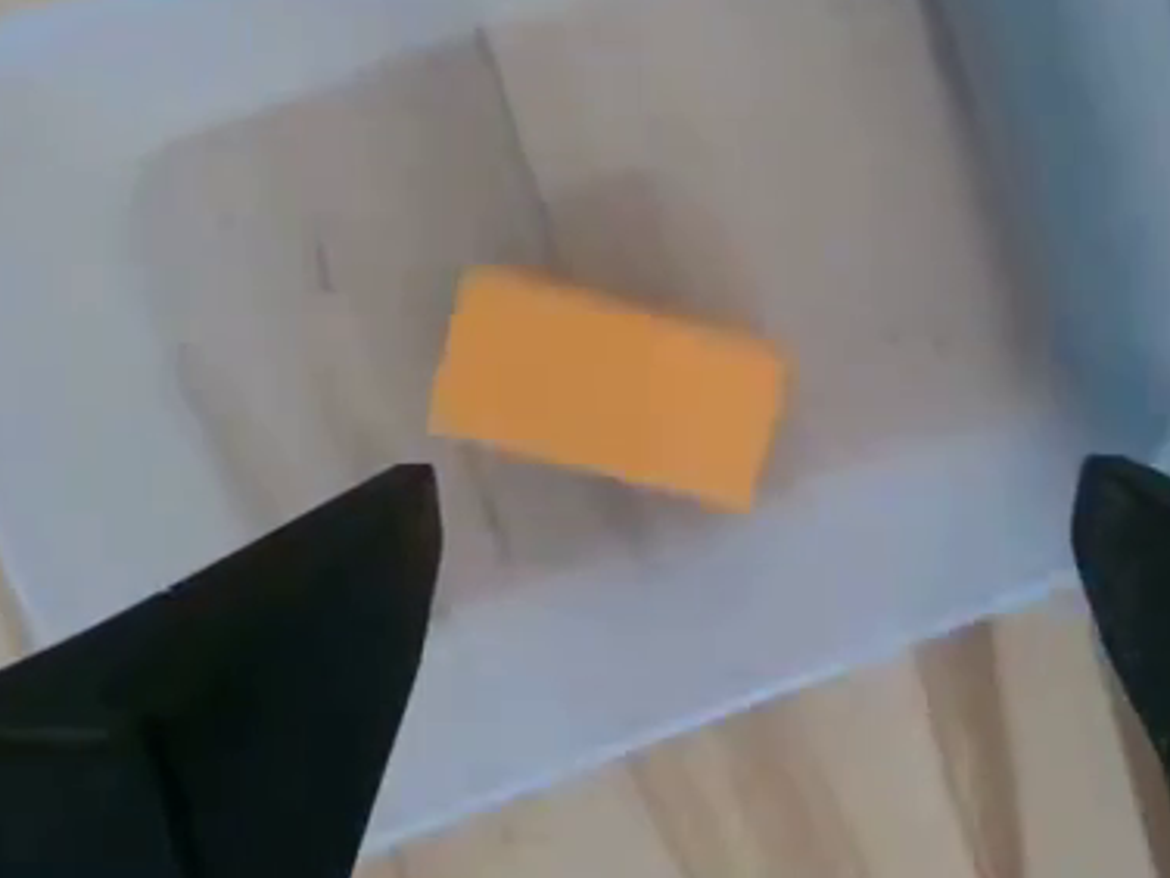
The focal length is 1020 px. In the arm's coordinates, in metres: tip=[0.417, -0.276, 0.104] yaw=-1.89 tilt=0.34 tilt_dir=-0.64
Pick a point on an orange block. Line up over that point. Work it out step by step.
Orange block: at (605, 390)
Spot straight below the gripper: (673, 420)
Gap right in the picture ≈ -0.012 m
Gap up in the picture ≈ 0.005 m
Picture right, in the arm's axes = (cos(yaw), sin(yaw)) = (cos(-1.89), sin(-1.89)) = (-0.314, -0.949)
Picture up, in the arm's axes = (-sin(yaw), cos(yaw)) = (0.949, -0.314)
Move = gap right · picture right + gap up · picture up = -0.012 · (-0.314, -0.949) + 0.005 · (0.949, -0.314) = (0.009, 0.010) m
Goal = tip + move = (0.417, -0.276) + (0.009, 0.010) = (0.426, -0.266) m
Length of the move = √(0.009² + 0.010²) = 0.013 m
Lined up already (within 0.02 m)? 0.013 < 0.02, so yes
